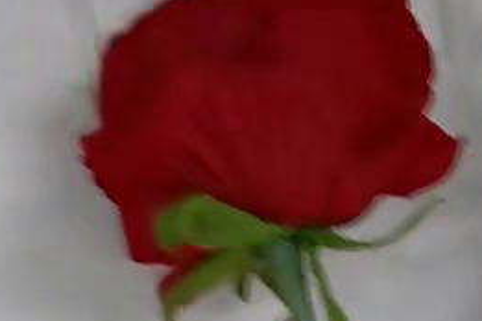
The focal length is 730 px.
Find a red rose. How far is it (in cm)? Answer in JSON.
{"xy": [283, 91], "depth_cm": 15.1}
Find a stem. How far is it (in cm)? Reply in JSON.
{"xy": [287, 268], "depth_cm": 17.0}
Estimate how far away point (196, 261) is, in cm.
17.9
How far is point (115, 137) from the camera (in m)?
0.170
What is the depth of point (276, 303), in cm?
23.3
